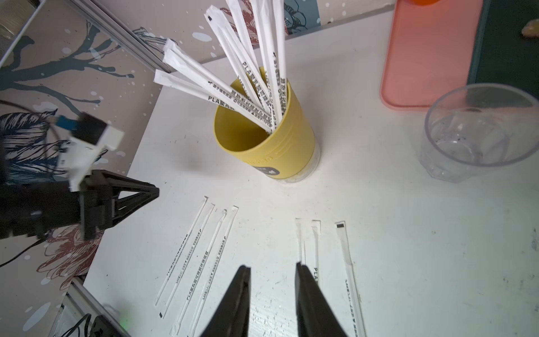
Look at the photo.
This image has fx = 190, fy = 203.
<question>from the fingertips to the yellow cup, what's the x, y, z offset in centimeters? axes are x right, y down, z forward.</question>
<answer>(1.6, -6.6, 14.7)</answer>
